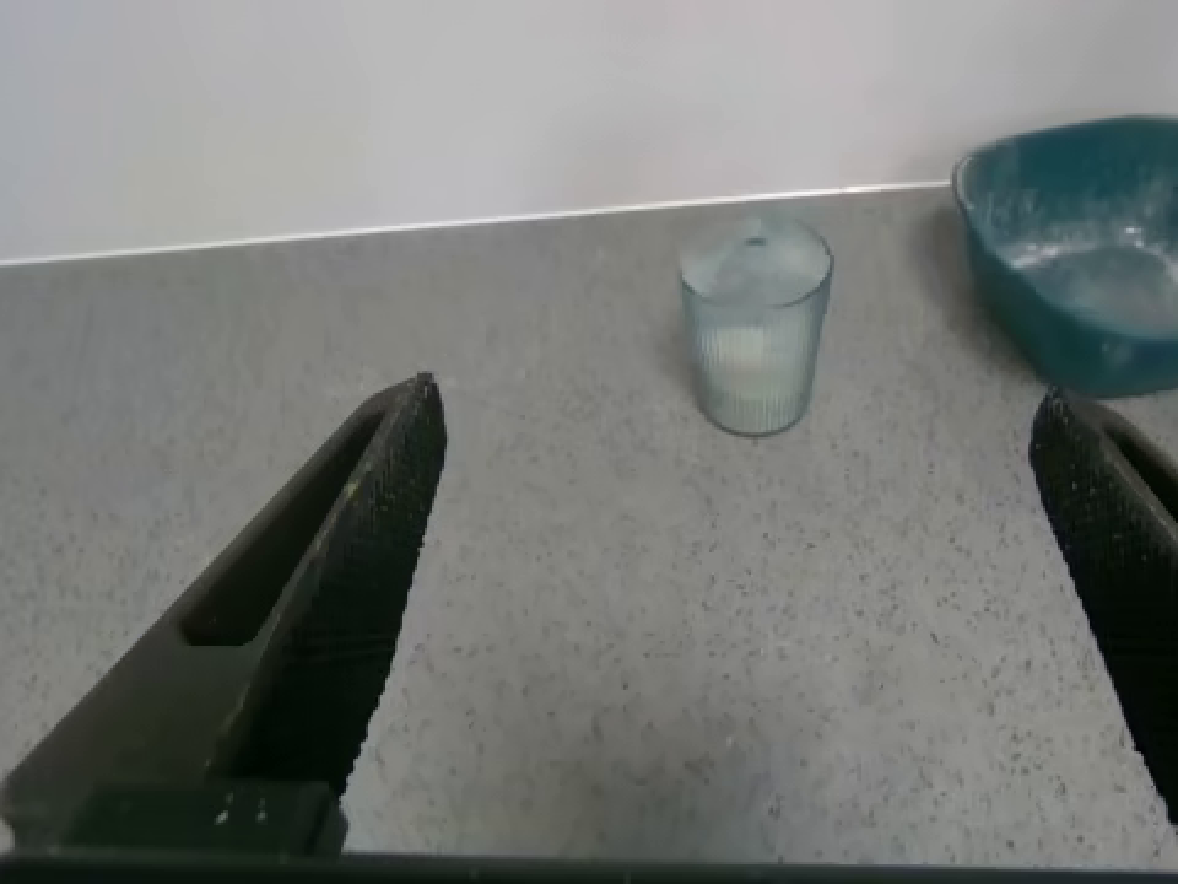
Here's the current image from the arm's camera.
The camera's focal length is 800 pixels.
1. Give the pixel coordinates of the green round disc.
not in frame
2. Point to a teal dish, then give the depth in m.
[1162, 246], 0.557 m
